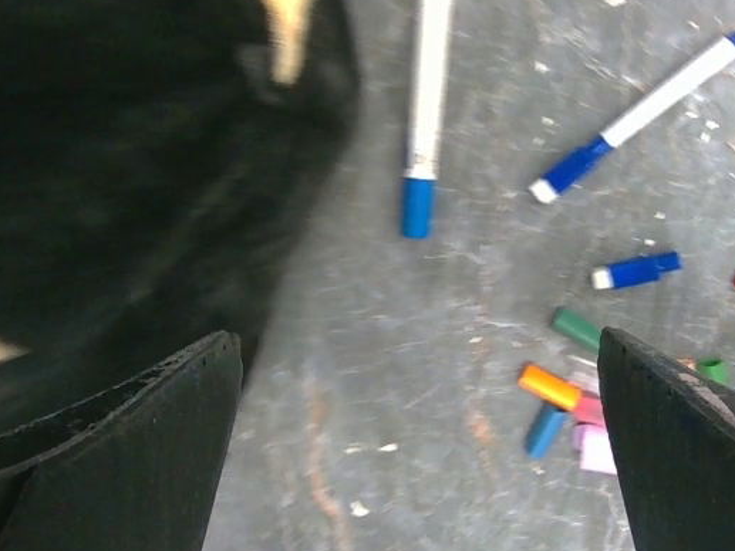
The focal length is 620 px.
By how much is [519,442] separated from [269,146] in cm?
20.7

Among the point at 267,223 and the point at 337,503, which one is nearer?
the point at 267,223

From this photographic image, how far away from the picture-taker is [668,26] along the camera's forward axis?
0.880 feet

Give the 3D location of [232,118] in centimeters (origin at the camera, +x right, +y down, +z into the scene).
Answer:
(-4.8, -5.7, 22.7)

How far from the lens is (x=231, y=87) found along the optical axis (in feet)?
0.751

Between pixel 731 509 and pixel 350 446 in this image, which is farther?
pixel 350 446

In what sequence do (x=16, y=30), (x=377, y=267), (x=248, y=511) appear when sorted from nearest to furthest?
(x=16, y=30) < (x=377, y=267) < (x=248, y=511)

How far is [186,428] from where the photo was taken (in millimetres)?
118

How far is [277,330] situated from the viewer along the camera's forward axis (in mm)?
373

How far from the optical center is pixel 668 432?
0.100 meters

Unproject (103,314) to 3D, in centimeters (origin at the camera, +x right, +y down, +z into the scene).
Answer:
(-8.7, 1.3, 21.2)

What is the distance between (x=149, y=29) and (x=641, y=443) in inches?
7.35

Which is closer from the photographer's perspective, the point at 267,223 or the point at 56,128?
the point at 56,128

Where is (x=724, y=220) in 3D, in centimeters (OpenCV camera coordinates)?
(16.8, -2.6, 27.4)

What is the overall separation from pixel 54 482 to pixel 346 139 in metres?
0.204

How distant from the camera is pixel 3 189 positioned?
173 mm

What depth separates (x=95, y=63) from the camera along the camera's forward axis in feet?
0.617

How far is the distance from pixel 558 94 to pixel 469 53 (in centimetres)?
4.9

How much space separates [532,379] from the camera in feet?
1.024

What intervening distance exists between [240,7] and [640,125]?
0.184 m

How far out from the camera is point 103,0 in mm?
186

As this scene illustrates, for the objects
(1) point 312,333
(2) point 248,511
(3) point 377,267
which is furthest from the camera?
(2) point 248,511

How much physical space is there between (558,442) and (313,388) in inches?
5.67
